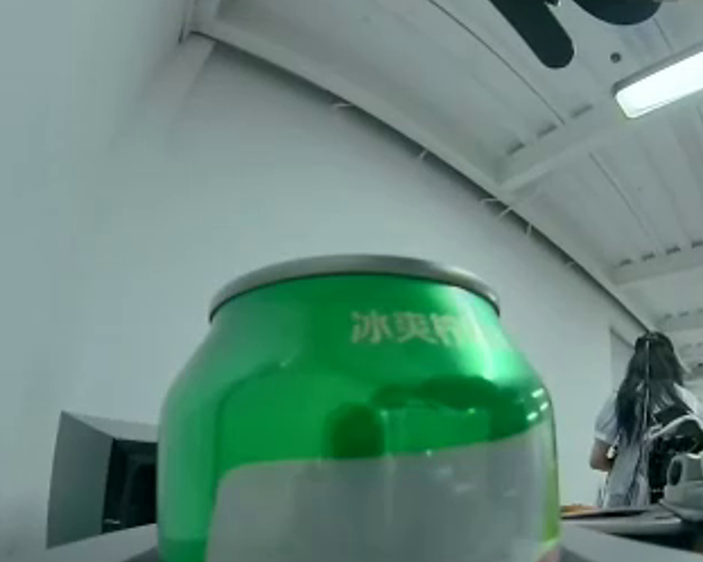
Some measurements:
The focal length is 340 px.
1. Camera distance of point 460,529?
0.06 metres
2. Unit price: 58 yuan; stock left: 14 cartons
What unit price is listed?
The listed unit price is 58 yuan.
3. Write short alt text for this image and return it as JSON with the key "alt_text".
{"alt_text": "Close-up of a green drink can in a white room, with a long-haired person in the background"}
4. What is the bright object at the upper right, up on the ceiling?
A ceiling light
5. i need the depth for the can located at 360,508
0.06 metres
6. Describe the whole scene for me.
A shiny metal container, mostly green with a pale lower area, fills the front of the view. Behind it are a plain pale wall and a white ceiling with beams and a lit lamp. On the right, someone with long dark hair is near a table with some items on it.
